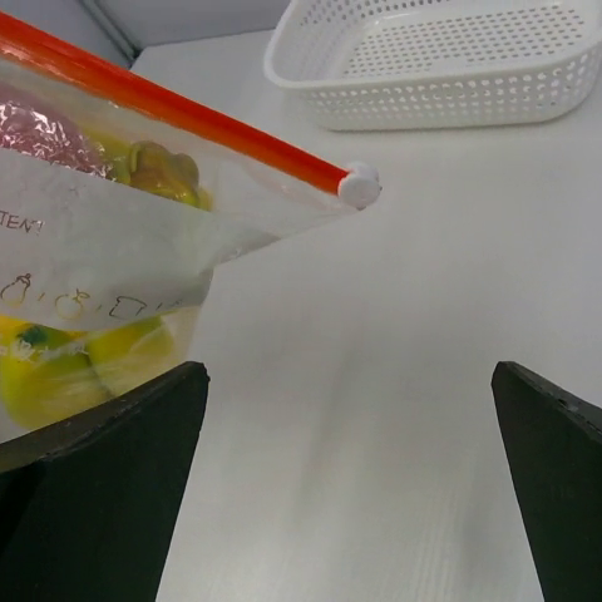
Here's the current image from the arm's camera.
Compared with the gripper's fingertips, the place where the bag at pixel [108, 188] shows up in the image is higher.
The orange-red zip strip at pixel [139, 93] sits 11.0 cm from the gripper's fingertips.
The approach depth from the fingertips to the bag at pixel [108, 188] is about 5.4 cm.
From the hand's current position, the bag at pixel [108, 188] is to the left.
